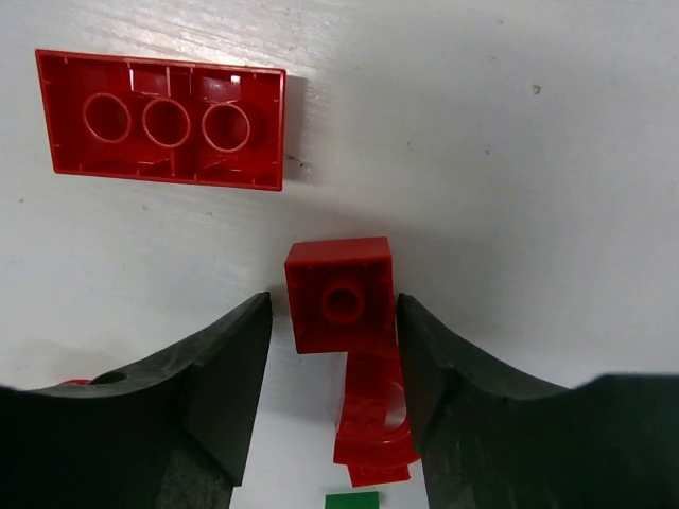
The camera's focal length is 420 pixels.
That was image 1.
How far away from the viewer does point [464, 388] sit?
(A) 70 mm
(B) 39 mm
A
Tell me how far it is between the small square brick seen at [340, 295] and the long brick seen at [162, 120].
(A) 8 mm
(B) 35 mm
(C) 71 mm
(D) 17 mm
C
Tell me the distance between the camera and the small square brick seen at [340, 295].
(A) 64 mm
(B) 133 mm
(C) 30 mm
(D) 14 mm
B
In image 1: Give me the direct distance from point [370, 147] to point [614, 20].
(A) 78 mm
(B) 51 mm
A
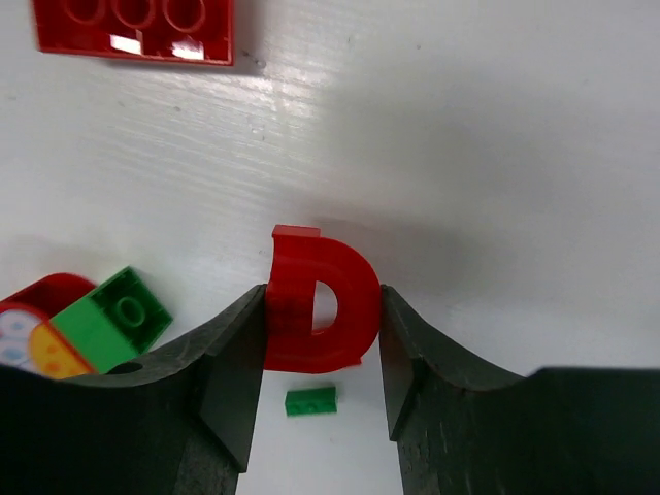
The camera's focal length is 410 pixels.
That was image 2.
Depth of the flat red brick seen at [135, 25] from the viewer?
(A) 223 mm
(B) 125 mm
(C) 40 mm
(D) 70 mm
B
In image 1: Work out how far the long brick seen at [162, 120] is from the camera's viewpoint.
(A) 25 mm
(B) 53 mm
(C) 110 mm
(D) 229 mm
C
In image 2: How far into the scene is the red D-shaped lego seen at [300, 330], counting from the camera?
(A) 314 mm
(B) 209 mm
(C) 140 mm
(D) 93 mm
C
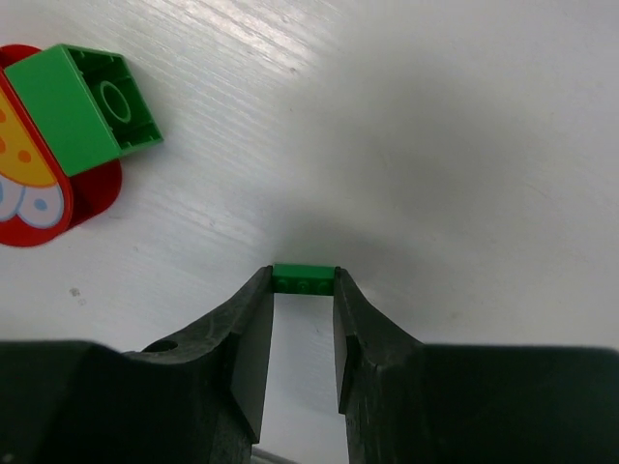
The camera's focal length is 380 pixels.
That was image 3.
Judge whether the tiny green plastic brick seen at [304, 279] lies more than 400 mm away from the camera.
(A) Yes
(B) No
B
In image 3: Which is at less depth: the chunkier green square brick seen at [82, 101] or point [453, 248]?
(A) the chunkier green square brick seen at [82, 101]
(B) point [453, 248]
A
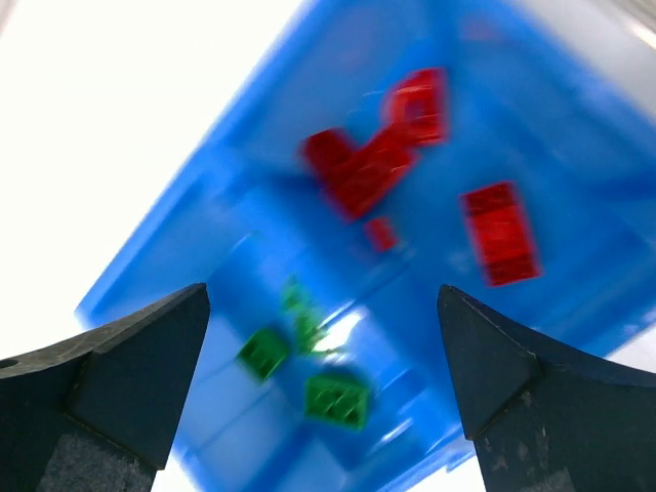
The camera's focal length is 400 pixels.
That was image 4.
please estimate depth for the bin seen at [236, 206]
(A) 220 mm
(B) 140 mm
A
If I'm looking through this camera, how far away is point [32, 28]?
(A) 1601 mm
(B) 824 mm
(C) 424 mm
C
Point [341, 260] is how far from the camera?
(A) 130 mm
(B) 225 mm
B
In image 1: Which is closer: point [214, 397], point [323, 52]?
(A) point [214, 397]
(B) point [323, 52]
A
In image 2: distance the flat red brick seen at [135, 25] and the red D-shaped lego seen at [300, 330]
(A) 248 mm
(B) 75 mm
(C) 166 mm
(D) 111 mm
D
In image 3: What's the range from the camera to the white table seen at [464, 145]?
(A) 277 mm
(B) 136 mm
B
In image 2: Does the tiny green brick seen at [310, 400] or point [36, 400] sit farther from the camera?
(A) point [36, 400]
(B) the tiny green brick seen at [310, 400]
B
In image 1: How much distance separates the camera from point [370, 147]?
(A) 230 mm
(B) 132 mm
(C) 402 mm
B
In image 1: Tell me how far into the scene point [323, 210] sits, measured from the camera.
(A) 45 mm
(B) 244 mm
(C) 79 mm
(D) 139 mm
D
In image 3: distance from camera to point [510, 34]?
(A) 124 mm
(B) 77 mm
A
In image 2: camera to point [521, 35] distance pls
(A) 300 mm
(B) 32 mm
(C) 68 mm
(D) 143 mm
D
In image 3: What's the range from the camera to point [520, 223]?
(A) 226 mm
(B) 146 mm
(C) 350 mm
B
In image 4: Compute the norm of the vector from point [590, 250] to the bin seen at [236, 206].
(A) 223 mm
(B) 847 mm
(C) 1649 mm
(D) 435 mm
A
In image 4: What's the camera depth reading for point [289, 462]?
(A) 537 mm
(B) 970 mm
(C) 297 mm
C
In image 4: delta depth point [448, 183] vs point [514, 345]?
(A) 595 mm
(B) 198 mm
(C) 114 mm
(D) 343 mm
B
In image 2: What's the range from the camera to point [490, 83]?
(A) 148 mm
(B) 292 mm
A
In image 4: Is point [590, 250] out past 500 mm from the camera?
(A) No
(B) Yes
A
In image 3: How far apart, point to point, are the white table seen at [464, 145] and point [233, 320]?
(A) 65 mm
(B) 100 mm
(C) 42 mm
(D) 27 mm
B
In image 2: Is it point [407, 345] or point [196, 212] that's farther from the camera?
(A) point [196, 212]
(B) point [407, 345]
A
